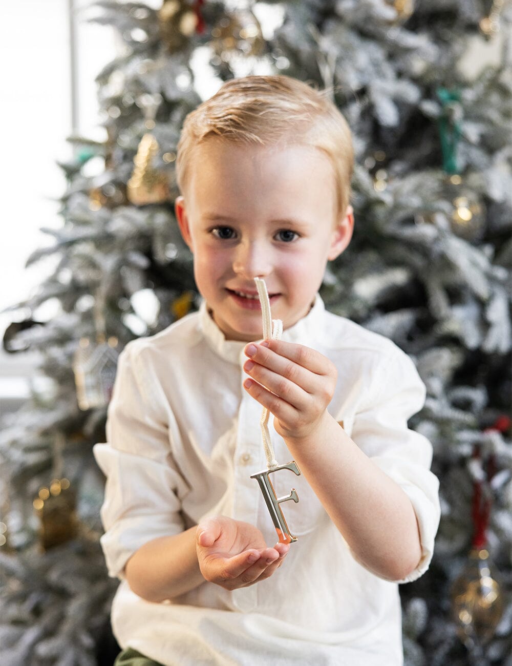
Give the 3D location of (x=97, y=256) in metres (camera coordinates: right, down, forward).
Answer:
(-0.30, -0.14, 1.37)

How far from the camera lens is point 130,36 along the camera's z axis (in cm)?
148

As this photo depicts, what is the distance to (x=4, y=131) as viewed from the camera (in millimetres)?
2752

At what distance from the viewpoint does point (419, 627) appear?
1326 millimetres

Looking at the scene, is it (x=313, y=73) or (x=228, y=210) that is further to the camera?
(x=313, y=73)

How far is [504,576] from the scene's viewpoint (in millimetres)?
1503

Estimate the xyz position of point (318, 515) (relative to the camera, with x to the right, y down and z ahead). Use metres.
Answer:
(0.07, 0.21, 0.86)

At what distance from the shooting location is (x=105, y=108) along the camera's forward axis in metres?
1.51

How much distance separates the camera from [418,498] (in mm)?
789

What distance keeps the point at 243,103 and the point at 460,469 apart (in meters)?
0.91

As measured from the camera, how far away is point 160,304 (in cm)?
142

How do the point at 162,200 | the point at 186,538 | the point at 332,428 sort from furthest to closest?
1. the point at 162,200
2. the point at 186,538
3. the point at 332,428

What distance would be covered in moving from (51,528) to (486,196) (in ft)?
3.80

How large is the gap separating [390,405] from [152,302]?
68.6 inches

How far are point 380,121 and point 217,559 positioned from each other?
3.23 feet

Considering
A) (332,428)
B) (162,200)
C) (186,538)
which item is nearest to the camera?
(332,428)

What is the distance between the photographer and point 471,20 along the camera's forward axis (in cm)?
153

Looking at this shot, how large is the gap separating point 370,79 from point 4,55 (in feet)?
6.06

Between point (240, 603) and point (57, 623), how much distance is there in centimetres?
77

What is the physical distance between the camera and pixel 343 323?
97cm

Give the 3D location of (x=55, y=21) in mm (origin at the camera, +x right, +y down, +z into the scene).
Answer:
(-743, -1152, 2697)

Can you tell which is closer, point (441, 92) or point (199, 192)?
point (199, 192)

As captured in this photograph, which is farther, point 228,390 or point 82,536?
point 82,536
